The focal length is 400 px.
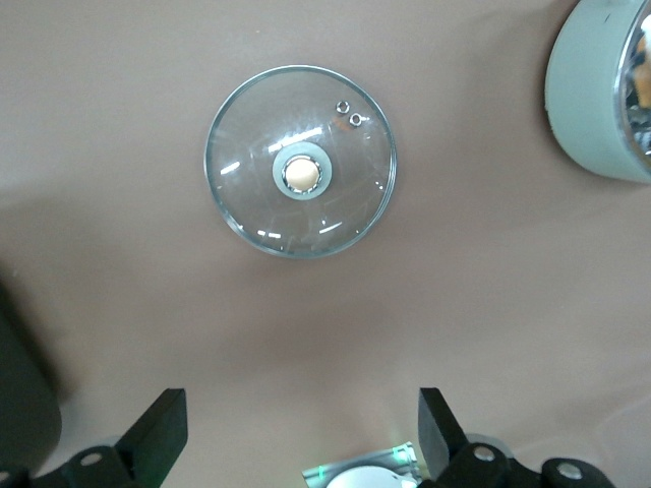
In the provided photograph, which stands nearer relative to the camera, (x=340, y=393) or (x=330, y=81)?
(x=330, y=81)

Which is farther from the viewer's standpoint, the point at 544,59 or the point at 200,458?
the point at 200,458

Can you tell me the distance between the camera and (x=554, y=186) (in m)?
0.53

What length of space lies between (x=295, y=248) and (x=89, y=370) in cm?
35.8

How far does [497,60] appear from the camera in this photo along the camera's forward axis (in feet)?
1.55

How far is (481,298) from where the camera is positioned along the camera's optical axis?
57.8cm

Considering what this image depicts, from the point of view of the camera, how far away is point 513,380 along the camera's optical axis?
0.63 m

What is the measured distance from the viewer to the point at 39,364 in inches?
22.26

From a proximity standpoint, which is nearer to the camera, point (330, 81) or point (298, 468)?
point (330, 81)

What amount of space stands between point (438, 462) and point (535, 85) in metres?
0.50

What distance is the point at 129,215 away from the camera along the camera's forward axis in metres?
0.51

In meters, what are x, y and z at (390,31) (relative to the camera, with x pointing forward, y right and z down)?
(0.456, 0.071, -0.253)

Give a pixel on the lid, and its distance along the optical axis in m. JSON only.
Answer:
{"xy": [301, 175], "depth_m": 0.442}

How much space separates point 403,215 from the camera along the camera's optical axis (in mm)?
530

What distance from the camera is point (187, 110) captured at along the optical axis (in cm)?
46.9

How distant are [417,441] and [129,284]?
1.699 feet

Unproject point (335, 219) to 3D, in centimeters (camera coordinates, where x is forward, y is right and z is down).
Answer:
(52.5, 0.9, -3.9)

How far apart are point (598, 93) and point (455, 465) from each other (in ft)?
1.41
